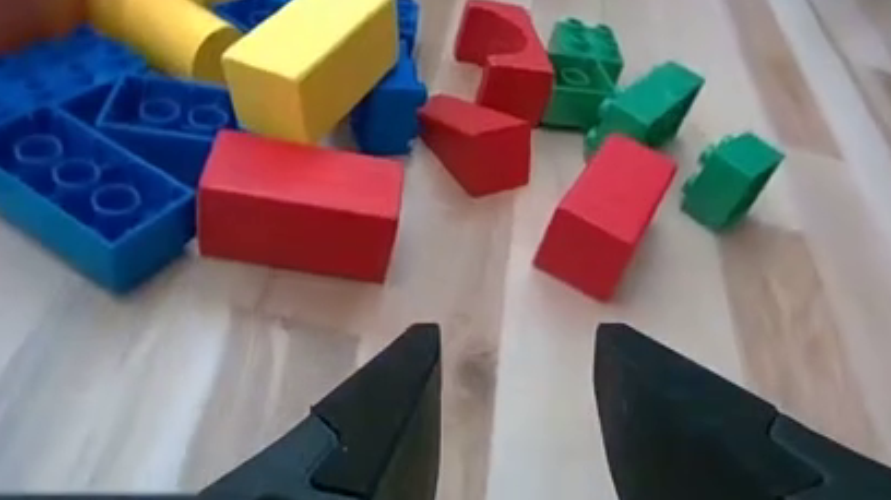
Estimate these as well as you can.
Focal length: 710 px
Give me a length estimate for the red block at pixel (295, 199). I need it in mm. Format: JSON
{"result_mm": 58}

Please work out how wide the red block at pixel (295, 199) is. I need it in mm. Format: JSON
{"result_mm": 38}

